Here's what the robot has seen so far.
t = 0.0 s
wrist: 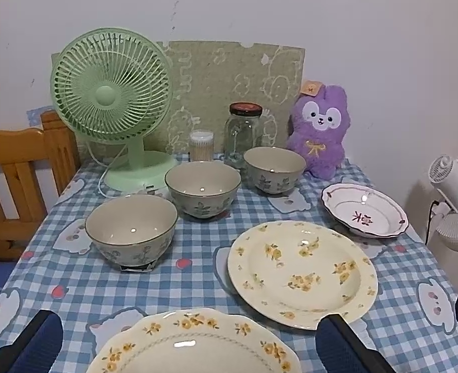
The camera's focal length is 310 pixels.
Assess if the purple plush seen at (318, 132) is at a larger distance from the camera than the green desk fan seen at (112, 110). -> yes
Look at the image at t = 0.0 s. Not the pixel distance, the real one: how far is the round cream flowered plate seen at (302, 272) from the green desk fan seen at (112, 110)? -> around 0.387 m
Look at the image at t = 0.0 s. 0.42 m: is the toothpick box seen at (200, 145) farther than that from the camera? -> yes
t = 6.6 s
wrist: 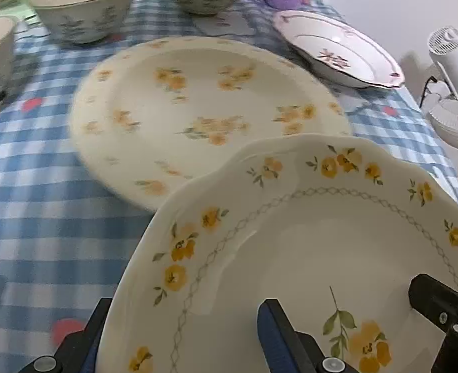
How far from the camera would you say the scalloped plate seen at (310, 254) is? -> around 0.141 m
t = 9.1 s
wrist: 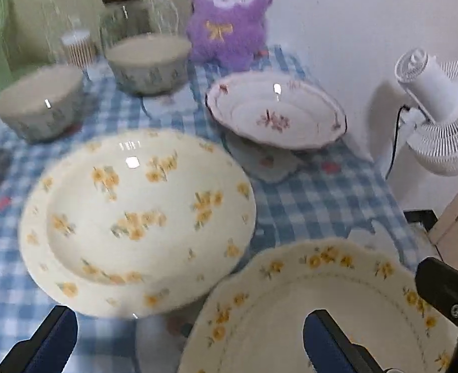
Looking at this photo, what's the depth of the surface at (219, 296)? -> around 0.193 m
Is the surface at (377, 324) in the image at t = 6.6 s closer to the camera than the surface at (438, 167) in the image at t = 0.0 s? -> yes
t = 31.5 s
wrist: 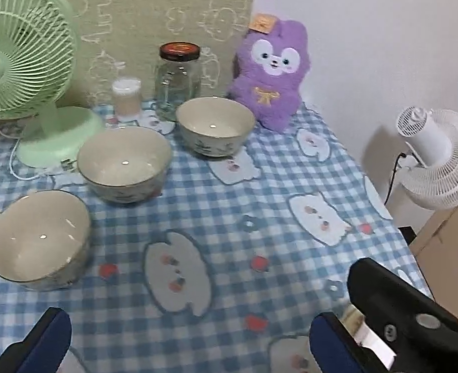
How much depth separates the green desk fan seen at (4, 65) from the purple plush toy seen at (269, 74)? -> around 0.258 m
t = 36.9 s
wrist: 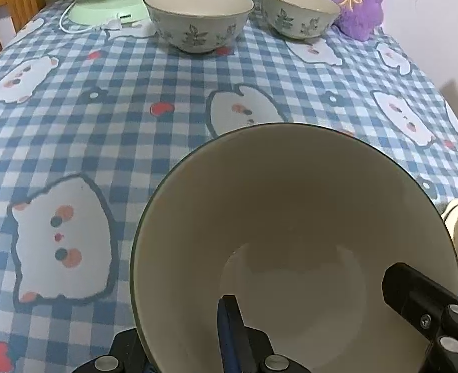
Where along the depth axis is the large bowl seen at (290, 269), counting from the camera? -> around 0.141 m
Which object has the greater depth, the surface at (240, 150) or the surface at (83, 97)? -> the surface at (83, 97)
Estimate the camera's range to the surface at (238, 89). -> around 0.314 m
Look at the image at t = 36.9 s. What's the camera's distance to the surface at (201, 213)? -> around 0.123 m
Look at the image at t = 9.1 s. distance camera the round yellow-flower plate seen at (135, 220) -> around 0.266 m
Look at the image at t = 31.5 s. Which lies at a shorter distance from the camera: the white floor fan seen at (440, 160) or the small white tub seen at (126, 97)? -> the small white tub
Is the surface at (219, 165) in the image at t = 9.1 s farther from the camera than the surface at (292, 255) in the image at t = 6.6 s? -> yes
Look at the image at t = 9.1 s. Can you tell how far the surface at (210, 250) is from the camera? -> around 0.221 m
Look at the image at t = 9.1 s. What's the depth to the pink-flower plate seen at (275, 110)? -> around 0.407 m
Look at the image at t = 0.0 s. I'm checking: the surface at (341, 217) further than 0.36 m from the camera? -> yes
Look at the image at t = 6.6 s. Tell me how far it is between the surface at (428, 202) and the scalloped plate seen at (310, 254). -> around 0.081 m
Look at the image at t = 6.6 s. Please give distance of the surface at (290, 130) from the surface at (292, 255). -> around 0.126 m
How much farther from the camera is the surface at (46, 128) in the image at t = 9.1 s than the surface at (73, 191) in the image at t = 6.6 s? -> 0.127 m
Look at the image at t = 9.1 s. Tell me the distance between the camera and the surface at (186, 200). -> around 0.283 m
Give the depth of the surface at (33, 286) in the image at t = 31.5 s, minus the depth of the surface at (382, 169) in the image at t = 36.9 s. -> 0.118 m
